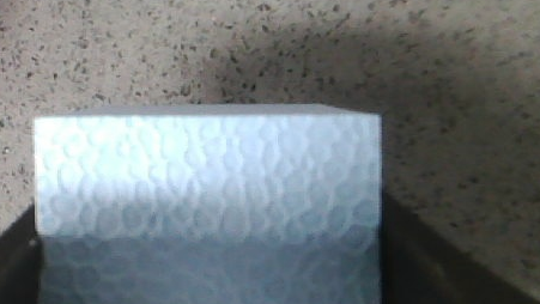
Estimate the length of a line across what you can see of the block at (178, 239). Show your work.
Real span ≈ 5.6 cm
Opposite edges: (40, 239), (380, 239)
Span in the image = 380 - 40 = 340 px
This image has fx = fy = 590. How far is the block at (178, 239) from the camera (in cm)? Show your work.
Depth = focal length * real span / span in the image = 590 * 5.6 / 340 = 9.7 cm
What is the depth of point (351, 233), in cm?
9.8
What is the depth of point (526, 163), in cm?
18.2
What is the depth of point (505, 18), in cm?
18.7
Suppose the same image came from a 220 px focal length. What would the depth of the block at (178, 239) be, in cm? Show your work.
Depth = focal length * real span / span in the image = 220 * 5.6 / 340 = 3.6 cm
